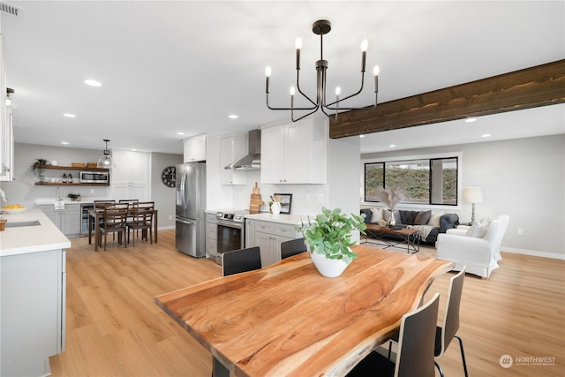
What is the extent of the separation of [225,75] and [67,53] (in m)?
1.18

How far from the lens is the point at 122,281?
367 cm

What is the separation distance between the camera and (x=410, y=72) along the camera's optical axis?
2.33 metres

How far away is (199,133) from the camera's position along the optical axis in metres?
5.14

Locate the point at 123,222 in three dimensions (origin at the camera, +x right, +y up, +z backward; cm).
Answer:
(-333, -72, -564)

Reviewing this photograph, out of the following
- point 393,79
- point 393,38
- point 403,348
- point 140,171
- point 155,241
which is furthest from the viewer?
point 140,171

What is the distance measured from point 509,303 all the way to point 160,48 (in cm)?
429

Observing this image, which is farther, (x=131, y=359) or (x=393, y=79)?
(x=393, y=79)

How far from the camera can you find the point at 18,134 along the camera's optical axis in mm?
5445

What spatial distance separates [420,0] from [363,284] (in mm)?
1567

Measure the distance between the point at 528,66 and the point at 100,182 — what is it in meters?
8.78

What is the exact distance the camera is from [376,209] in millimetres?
6957

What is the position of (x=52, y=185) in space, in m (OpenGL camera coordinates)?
(-5.97, 0.07, -7.02)

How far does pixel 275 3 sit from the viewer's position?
1.47 metres

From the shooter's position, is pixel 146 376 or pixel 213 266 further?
pixel 213 266

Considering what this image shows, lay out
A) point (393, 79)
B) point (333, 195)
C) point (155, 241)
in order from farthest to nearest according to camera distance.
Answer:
point (155, 241) → point (333, 195) → point (393, 79)

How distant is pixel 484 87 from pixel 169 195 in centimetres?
802

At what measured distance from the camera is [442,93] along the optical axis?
2703 mm

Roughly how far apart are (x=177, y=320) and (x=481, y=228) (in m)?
4.59

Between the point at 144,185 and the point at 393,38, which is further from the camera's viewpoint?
the point at 144,185

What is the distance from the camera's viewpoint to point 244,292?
135cm

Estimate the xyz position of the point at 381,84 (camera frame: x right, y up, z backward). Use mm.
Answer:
(953, 1000, -2594)

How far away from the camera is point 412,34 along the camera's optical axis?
1.75 meters
